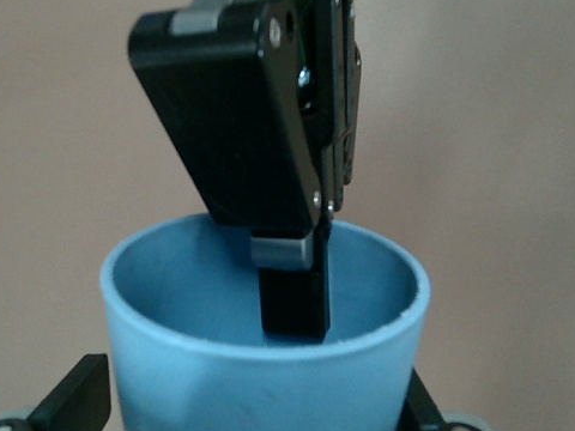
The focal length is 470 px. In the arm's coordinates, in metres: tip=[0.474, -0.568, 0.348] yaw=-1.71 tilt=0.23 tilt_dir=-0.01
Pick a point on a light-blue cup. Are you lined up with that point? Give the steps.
Light-blue cup: pixel (231, 407)
Where the gripper would land: (245, 384)
Offset right in the picture: about 0.003 m
Offset up in the picture: about 0.009 m (measured parallel to the ground, though from here the point appears below the landing spot)
Picture right, in the arm's axes = (cos(yaw), sin(yaw)) = (cos(-1.71), sin(-1.71)) = (-0.139, -0.990)
Picture up, in the arm's axes = (-sin(yaw), cos(yaw)) = (0.990, -0.139)
Move = offset right * picture right + offset up * picture up = 0.003 * (-0.139, -0.990) + 0.009 * (0.990, -0.139) = (0.008, -0.004) m
New position = tip + move = (0.474, -0.568) + (0.008, -0.004) = (0.482, -0.572) m
Length of the move = sqrt(0.008^2 + (-0.004)^2) = 0.009 m
Lined up (within 0.02 m)? 0.009 < 0.02, so yes
